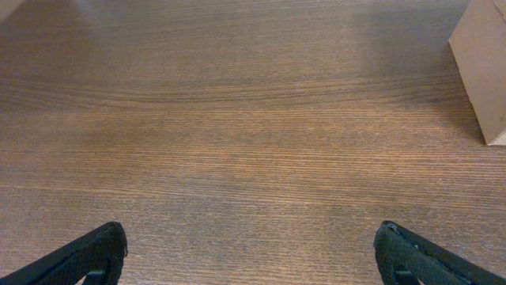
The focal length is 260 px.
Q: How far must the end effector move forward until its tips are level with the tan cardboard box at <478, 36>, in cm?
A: Something like 16.5 cm.
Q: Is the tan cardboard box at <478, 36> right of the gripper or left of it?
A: I'd say right.
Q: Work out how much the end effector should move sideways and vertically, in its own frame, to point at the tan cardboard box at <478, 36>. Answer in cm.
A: It's 19.3 cm right and 5.8 cm up in the gripper's frame.
